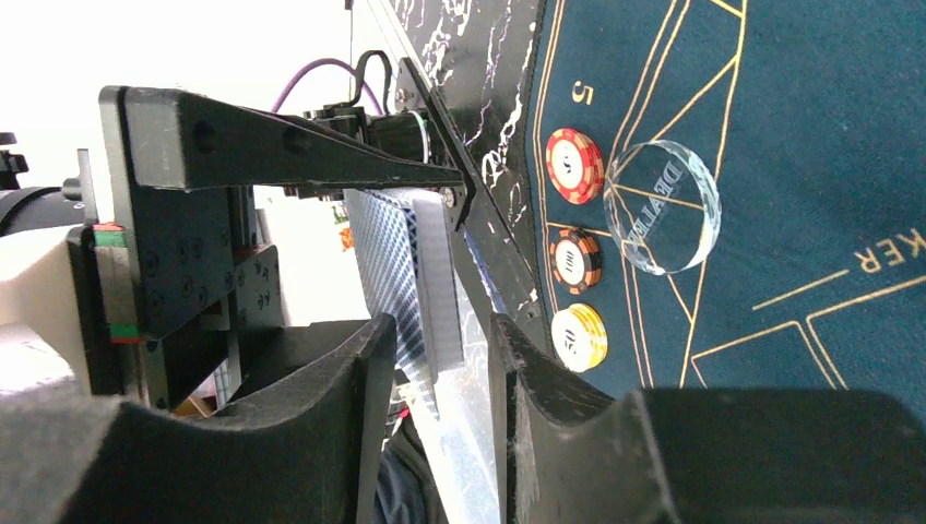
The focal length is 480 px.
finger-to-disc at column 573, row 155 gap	15.7 cm
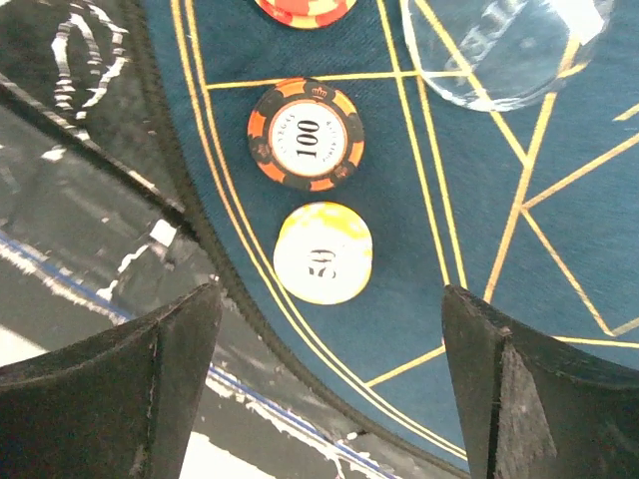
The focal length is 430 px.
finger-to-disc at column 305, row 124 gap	6.0 cm
